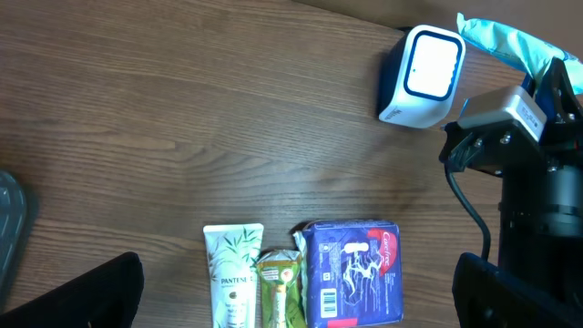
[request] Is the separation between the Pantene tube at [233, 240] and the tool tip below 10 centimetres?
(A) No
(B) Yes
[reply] (A) No
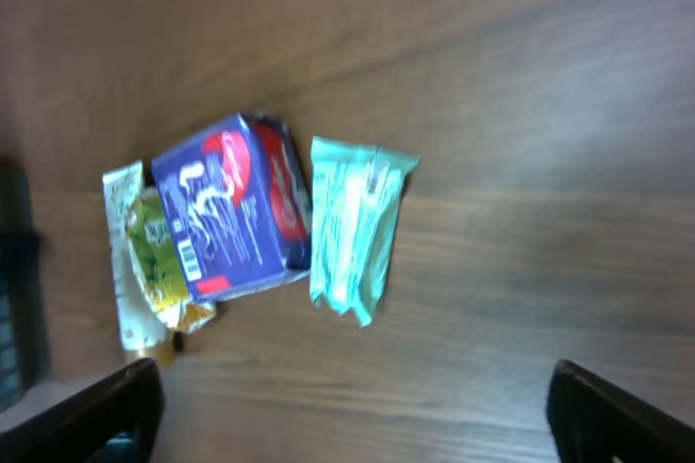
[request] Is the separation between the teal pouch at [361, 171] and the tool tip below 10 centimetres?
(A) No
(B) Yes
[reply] (A) No
